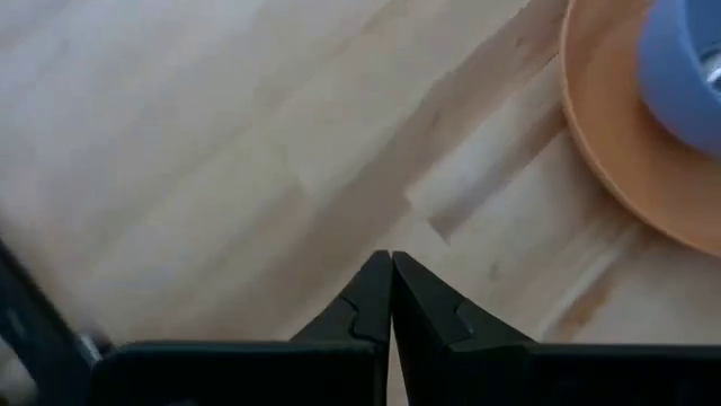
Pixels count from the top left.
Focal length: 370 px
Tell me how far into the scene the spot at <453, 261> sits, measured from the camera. 10 in
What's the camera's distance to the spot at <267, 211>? 10 in
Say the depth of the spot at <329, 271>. 10 in
